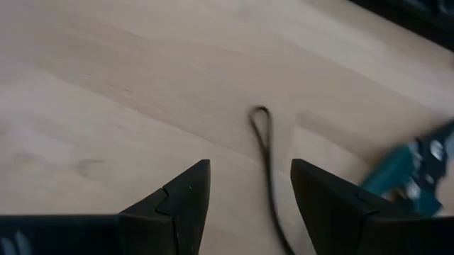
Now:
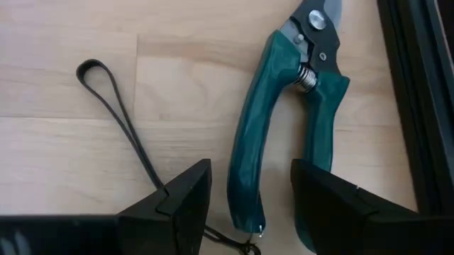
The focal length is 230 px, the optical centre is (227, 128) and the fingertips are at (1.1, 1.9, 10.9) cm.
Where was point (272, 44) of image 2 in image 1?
[398, 152]
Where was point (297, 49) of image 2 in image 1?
[413, 163]
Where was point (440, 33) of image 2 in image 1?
out of view
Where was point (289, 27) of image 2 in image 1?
[412, 143]
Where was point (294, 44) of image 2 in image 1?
[412, 158]
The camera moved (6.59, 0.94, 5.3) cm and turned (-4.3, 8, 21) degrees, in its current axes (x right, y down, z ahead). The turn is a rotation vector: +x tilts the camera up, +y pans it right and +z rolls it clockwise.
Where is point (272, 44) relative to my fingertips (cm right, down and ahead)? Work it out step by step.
In image 1: (398, 152)
Lens distortion: small
Without the rotation = (398, 152) rotated by (4.3, -8, -21) degrees = (348, 82)
Disparity in x = 348 - 272 = 76 px
Pixels from centre = 348 - 227 = 121 px
Depth = (focal length * move right - pixels from centre * move ahead) / disparity = (230 * 6.59 - 121 * 5.3) / 76 = (1515.7 - 641.3) / 76 = 874.4 / 76 = 11.5 cm
Right of the camera = (x - centre x) * depth / focal length = (272 - 227) * 11.5 / 230 = 2.2 cm
Down from the camera = (y - centre y) * depth / focal length = (44 - 128) * 11.5 / 230 = -4.2 cm
From the fingertips = (right, down, depth) - fingertips = (2.2, -4.2, 11.5) - (1.1, 1.9, 10.9) = (1.1, -6.1, 0.6) cm
If I closed now, would that point be between the fingertips? no
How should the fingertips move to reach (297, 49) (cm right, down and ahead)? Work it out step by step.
In image 1: (413, 163)
Lens distortion: small
Without the rotation = (413, 163) rotated by (4.3, -8, -21) degrees = (363, 86)
Disparity in x = 363 - 297 = 66 px
Pixels from centre = 363 - 227 = 136 px
Depth = (focal length * move right - pixels from centre * move ahead) / disparity = (230 * 6.59 - 136 * 5.3) / 66 = (1515.7 - 720.8) / 66 = 794.9 / 66 = 12.0 cm
Right of the camera = (x - centre x) * depth / focal length = (297 - 227) * 12.0 / 230 = 3.7 cm
Down from the camera = (y - centre y) * depth / focal length = (49 - 128) * 12.0 / 230 = -4.1 cm
From the fingertips = (right, down, depth) - fingertips = (3.7, -4.1, 12.0) - (1.1, 1.9, 10.9) = (2.6, -6.0, 1.1) cm
If I closed now, would that point be between the fingertips? no
